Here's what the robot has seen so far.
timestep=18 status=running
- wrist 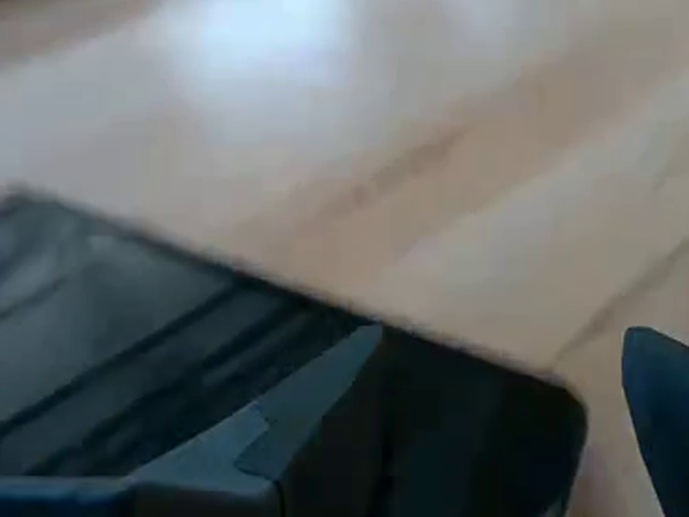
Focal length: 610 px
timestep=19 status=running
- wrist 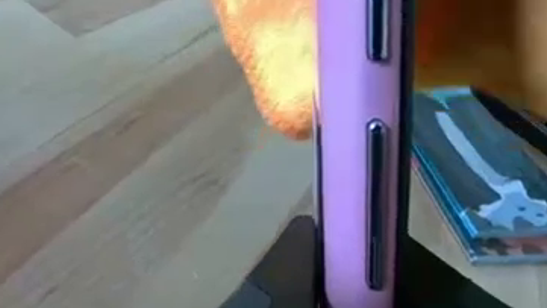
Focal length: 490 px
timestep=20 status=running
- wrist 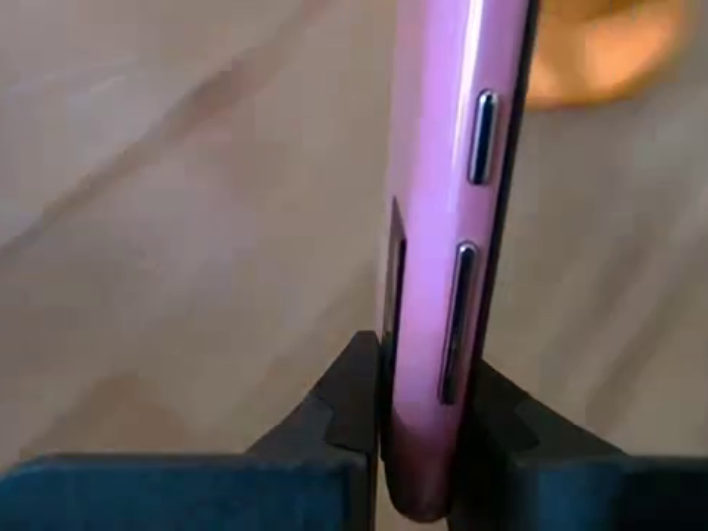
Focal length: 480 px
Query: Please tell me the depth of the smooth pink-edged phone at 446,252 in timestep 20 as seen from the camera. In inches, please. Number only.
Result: 2.4
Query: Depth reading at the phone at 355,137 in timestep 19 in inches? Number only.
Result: 2.6
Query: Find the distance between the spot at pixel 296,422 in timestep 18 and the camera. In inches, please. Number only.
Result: 2.8
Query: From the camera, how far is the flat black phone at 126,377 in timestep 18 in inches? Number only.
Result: 5.3
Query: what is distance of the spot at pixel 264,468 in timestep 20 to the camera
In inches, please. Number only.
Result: 1.3
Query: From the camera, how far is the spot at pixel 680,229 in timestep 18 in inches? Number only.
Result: 5.4
